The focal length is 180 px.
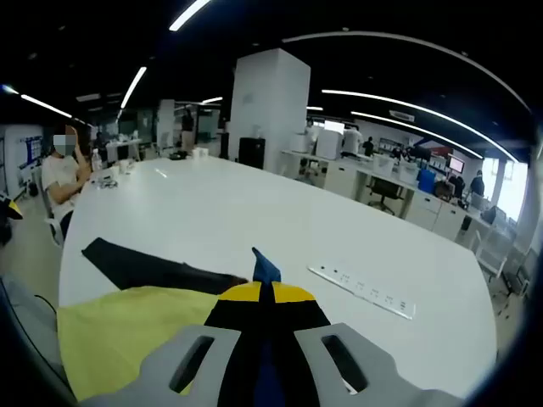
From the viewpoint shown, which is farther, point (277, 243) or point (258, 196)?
point (258, 196)

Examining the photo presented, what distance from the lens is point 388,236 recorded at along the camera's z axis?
0.551 metres

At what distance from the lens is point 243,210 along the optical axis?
0.647m

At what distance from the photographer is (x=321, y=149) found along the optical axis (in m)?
2.256

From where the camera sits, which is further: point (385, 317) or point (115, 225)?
point (115, 225)

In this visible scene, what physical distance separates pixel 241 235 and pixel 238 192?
34.3 centimetres

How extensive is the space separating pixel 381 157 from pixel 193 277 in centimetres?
222.6

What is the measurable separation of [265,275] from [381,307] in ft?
1.100

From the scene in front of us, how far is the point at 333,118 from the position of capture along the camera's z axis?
594.7 centimetres

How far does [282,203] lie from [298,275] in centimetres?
40.7

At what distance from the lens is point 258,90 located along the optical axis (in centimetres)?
258.4

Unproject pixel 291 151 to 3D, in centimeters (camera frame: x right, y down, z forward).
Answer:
(34.7, -78.8, 259.9)

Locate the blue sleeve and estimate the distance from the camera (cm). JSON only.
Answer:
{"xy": [266, 268], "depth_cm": 12.7}

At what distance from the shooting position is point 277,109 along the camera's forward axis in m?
2.604

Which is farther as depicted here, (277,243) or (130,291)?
(277,243)

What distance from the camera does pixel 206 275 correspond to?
33.7cm

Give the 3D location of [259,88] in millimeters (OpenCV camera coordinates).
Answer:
(-151, -1929, 2557)

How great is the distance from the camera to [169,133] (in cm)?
503.5

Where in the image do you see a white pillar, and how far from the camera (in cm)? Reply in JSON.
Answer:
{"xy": [268, 105], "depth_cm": 256.1}
